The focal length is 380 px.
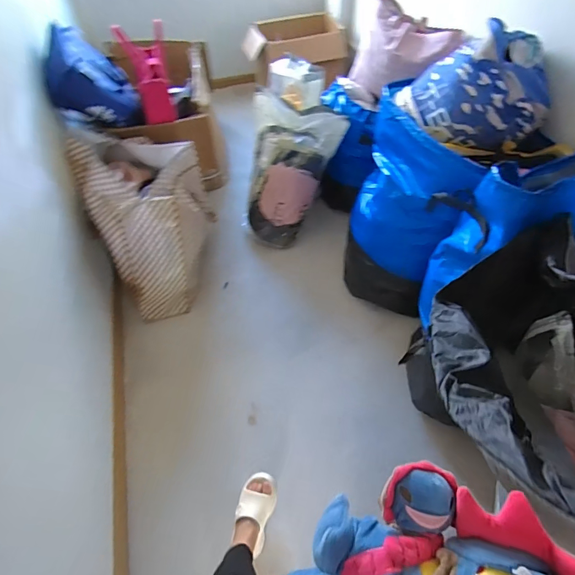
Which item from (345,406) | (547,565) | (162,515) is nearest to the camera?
(547,565)

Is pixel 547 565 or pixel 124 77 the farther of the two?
pixel 124 77

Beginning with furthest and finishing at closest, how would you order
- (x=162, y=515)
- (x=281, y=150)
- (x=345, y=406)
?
(x=281, y=150)
(x=345, y=406)
(x=162, y=515)

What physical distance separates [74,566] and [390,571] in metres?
1.138

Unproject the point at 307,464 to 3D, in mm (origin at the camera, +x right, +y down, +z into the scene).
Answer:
(71, 638, 1389)

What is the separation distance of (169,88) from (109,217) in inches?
31.13

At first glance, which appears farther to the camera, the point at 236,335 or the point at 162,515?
the point at 236,335

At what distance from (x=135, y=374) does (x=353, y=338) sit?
893mm

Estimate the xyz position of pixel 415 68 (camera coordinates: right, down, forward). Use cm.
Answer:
(53.7, -92.0, 161.1)

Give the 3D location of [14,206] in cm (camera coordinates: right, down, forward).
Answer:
(-76.0, -22.6, 107.0)

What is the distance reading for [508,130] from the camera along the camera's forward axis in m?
1.171

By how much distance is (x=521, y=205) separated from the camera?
2.547ft

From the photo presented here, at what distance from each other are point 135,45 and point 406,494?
186.4 cm

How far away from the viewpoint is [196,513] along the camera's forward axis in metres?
1.300

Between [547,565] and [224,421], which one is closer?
[547,565]

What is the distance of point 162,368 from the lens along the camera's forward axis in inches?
61.32

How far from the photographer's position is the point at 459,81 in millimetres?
1118

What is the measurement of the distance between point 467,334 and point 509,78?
0.819 m

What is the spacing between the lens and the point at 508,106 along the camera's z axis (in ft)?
3.642

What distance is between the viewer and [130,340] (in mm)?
1595

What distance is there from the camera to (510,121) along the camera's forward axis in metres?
1.147

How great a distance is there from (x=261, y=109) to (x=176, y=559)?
1.697 m

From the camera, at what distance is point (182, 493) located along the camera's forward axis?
52.14 inches
